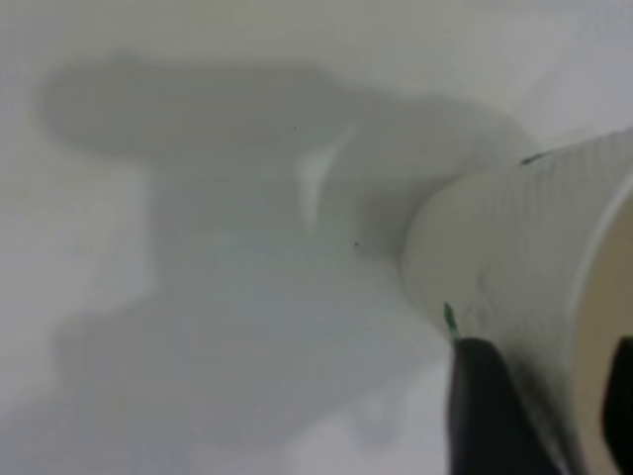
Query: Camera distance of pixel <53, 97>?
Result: Looks like 20.9 centimeters.
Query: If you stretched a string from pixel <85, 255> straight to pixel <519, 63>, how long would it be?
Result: About 17.8 centimeters apart.
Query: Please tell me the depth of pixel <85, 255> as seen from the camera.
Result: The camera is 21.6 centimeters from pixel <85, 255>.
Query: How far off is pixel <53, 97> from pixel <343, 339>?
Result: Somewhere around 13.6 centimeters.
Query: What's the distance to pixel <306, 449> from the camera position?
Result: 23.8 centimeters, roughly.
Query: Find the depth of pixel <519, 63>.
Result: It's about 23.7 centimeters away.
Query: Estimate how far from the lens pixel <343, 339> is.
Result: Somewhere near 23.6 centimeters.
